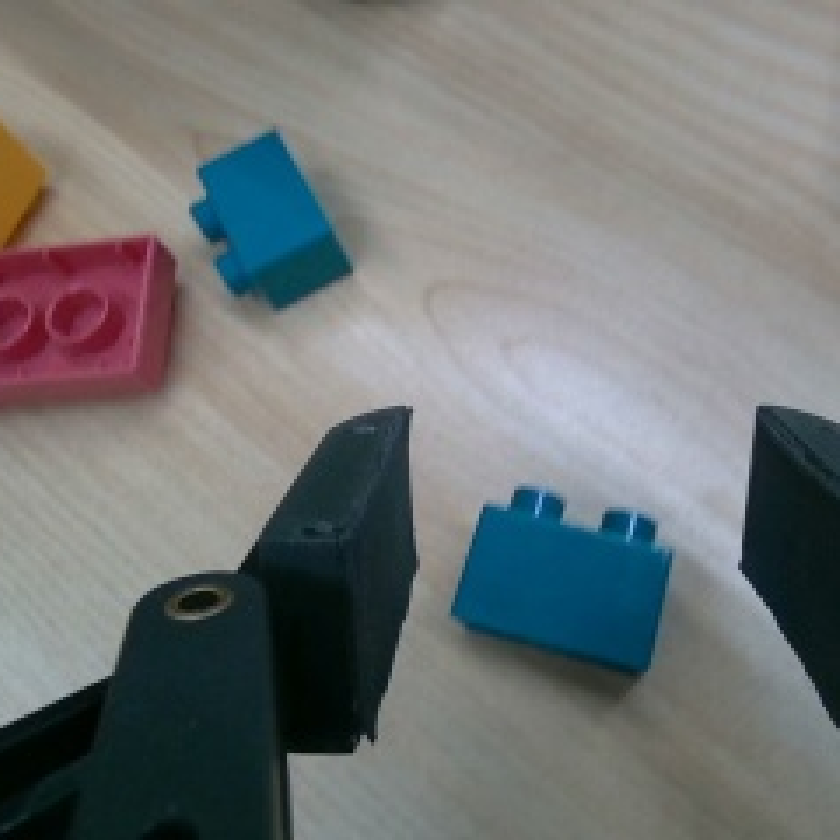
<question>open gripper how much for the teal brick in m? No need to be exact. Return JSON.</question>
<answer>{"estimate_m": 0.02}</answer>
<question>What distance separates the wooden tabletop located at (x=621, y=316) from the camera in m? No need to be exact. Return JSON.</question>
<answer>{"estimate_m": 0.15}</answer>
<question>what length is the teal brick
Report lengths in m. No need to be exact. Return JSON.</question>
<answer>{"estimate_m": 0.03}</answer>
